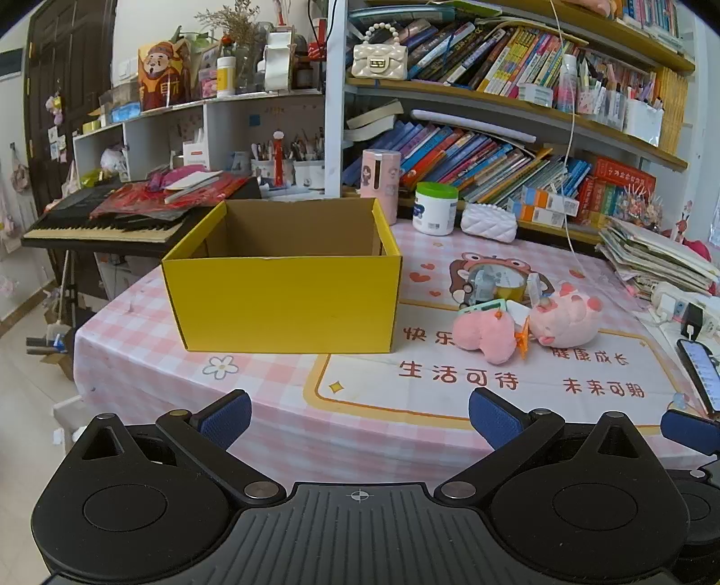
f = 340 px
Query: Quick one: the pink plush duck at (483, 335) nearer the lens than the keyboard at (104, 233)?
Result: yes
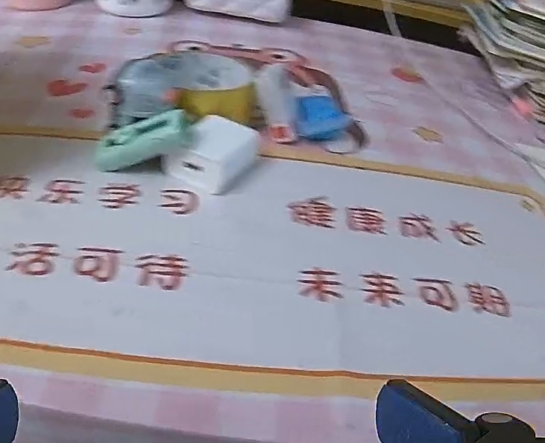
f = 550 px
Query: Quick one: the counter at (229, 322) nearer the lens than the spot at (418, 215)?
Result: yes
